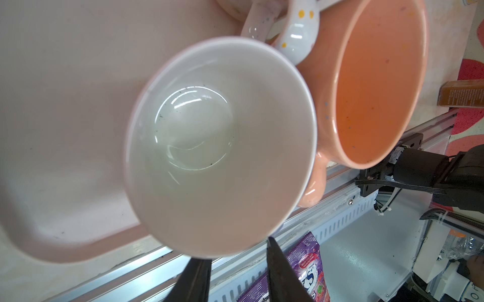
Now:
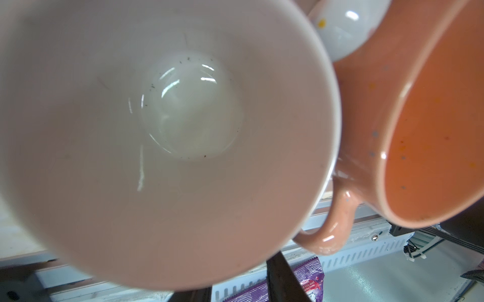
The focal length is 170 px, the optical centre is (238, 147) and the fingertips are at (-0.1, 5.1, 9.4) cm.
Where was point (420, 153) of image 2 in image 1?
[359, 121]
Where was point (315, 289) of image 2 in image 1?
[315, 259]
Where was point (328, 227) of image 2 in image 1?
[310, 184]
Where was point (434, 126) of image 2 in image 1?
[363, 100]
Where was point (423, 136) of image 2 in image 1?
[359, 109]
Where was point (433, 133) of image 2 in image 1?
[363, 105]
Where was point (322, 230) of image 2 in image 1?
[306, 188]
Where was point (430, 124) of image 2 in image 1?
[361, 100]
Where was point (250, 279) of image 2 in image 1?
[258, 269]
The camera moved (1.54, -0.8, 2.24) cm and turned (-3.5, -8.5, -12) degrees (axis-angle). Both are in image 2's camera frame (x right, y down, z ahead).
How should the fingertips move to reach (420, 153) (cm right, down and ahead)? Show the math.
In image 1: (359, 121)
Lens distortion: small, but non-square pixels can throw off triangulation
Depth by eye ≈ 9.7 cm
Right of the camera = (x - centre x) · depth / focal length = (420 - 238) · 9.7 / 170 = 10.4 cm
Down from the camera = (y - centre y) · depth / focal length = (153 - 147) · 9.7 / 170 = 0.3 cm
Offset = (right, down, depth) - fingertips = (10.4, 0.3, 9.7) - (-0.1, 5.1, 9.4) = (10.5, -4.8, 0.3) cm
Between the fingers? no
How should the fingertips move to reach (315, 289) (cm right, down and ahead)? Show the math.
In image 1: (315, 259)
Lens distortion: small, but non-square pixels can throw off triangulation
Depth by eye ≈ 22.0 cm
Right of the camera ≈ 10.1 cm
Down from the camera ≈ 17.2 cm
Offset = (right, down, depth) - fingertips = (10.1, 17.2, 22.0) - (-0.1, 5.1, 9.4) = (10.2, 12.1, 12.6) cm
Between the fingers? no
